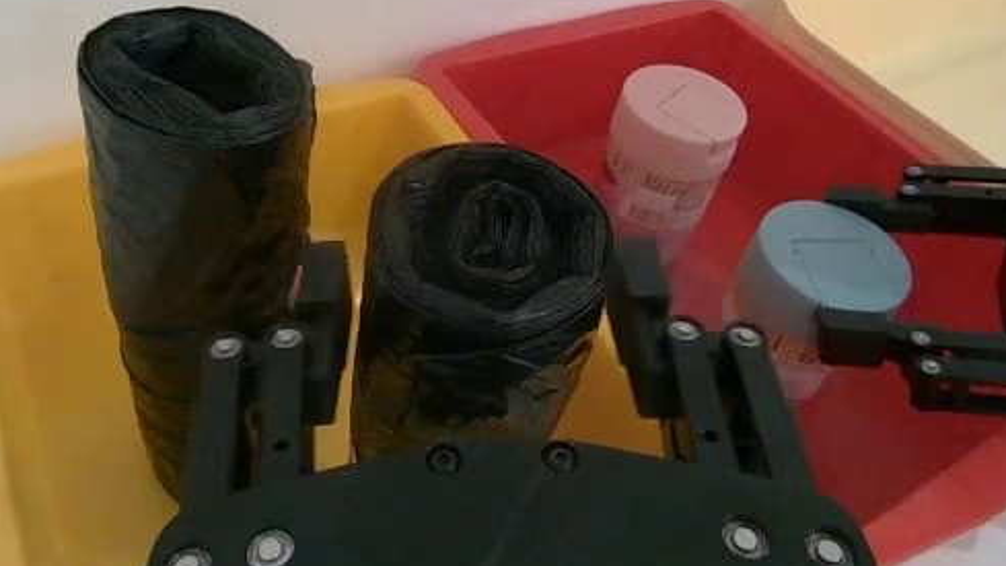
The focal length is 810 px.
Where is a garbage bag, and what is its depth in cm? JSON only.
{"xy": [200, 116], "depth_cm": 16.2}
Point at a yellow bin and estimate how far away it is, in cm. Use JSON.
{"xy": [68, 503], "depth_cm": 26.9}
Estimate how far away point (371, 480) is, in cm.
10.9
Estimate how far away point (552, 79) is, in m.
0.392
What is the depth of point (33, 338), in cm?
30.1
